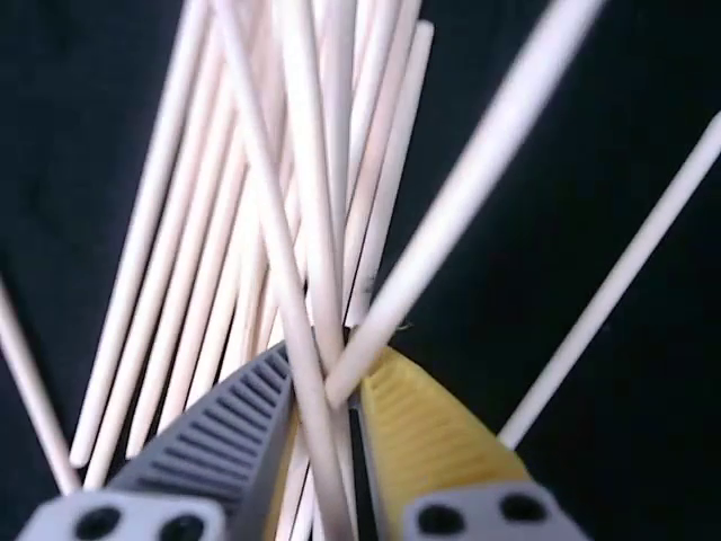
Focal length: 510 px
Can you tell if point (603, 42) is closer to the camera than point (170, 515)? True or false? False
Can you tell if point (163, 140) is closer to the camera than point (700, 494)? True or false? True
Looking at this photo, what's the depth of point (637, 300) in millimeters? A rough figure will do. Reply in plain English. The camera's distance to point (637, 300) comes out to 138 mm.
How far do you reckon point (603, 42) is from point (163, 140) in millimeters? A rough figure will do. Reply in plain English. The real-world distance between point (603, 42) and point (163, 140) is approximately 109 mm.
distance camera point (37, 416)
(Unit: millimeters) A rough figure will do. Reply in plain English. Point (37, 416) appears at a camera distance of 152 mm.
